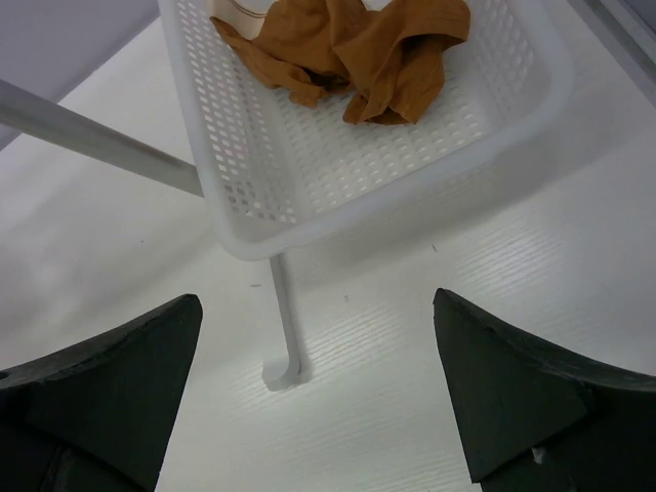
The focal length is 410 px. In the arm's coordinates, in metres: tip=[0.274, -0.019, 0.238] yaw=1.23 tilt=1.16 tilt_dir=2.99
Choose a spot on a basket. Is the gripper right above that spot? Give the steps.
Basket: pixel (292, 174)
Going straight down, the gripper lands at: (428, 328)
Offset right in the picture: about -0.125 m
Offset up in the picture: about 0.159 m
Picture right, in the arm's axes = (cos(yaw), sin(yaw)) = (cos(1.23), sin(1.23)) = (0.334, 0.942)
Picture up, in the arm's axes = (-sin(yaw), cos(yaw)) = (-0.942, 0.334)
Move = offset right * picture right + offset up * picture up = -0.125 * (0.334, 0.942) + 0.159 * (-0.942, 0.334) = (-0.192, -0.065) m
Goal = tip + move = (0.274, -0.019) + (-0.192, -0.065) = (0.082, -0.084) m
Length of the move = sqrt((-0.192)^2 + (-0.065)^2) = 0.203 m
Lined up (within 0.02 m)? 0.203 >= 0.02, so no
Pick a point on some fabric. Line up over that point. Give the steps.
Fabric: pixel (318, 48)
Going straight down, the gripper lands at: (428, 328)
Offset right in the picture: about -0.070 m
Offset up in the picture: about 0.252 m
Picture right, in the arm's axes = (cos(yaw), sin(yaw)) = (cos(1.23), sin(1.23)) = (0.334, 0.942)
Picture up, in the arm's axes = (-sin(yaw), cos(yaw)) = (-0.942, 0.334)
Move = offset right * picture right + offset up * picture up = -0.070 * (0.334, 0.942) + 0.252 * (-0.942, 0.334) = (-0.261, 0.018) m
Goal = tip + move = (0.274, -0.019) + (-0.261, 0.018) = (0.013, -0.001) m
Length of the move = sqrt((-0.261)^2 + 0.018^2) = 0.262 m
Already lined up (within 0.02 m)? 0.262 >= 0.02, so no
